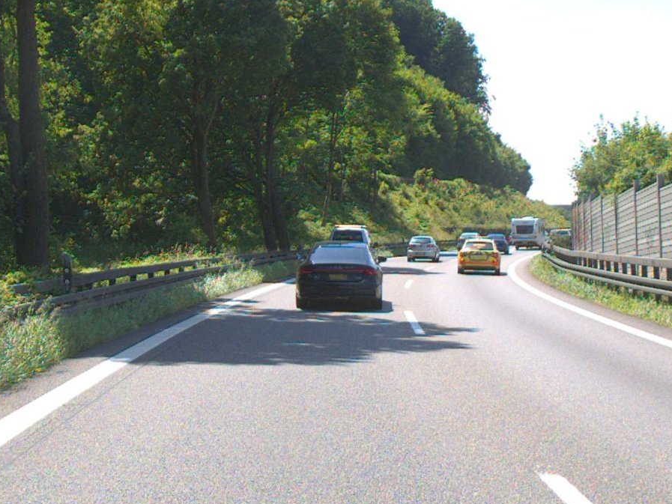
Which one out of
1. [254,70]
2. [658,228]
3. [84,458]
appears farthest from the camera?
[254,70]

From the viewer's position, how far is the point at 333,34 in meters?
55.2

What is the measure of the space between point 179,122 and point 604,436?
4005 centimetres

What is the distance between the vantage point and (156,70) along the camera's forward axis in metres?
45.7

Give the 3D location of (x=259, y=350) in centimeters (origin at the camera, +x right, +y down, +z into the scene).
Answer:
(-103, 126, 1625)

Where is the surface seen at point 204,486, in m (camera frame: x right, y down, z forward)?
(-0.81, 1.38, 7.45)

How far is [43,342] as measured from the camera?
1375cm

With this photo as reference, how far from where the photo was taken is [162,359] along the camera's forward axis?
1489 centimetres

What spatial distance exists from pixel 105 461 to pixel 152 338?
980cm

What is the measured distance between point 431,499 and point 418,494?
0.32ft

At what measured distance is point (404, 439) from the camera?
31.0 ft

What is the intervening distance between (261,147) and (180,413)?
4779 centimetres

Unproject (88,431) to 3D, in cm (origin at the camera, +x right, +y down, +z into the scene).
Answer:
(-196, 136, 953)

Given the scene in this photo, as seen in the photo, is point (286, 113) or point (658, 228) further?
point (286, 113)

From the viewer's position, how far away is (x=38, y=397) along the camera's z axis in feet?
37.1

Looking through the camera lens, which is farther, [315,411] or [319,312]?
[319,312]

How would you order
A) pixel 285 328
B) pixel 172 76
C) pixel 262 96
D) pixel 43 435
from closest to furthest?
pixel 43 435
pixel 285 328
pixel 172 76
pixel 262 96

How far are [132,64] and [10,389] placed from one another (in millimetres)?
35693

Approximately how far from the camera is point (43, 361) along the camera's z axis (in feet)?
44.3

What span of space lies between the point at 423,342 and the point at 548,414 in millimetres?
7273

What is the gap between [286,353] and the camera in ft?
51.6

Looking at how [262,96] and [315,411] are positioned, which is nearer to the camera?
[315,411]

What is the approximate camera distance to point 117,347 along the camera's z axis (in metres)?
16.4
